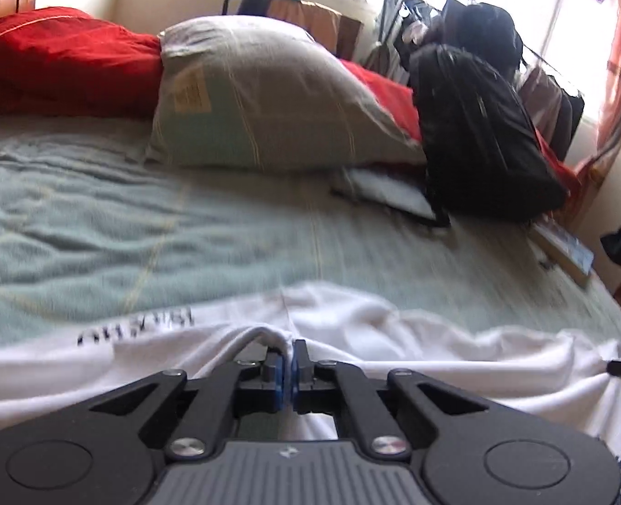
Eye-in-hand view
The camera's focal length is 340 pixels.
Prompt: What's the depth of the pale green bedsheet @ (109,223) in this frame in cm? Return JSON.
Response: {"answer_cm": 29.8}

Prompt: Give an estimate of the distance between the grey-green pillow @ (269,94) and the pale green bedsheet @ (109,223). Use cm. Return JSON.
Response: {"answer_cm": 31.1}

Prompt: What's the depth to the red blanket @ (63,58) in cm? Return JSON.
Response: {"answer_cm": 43.6}

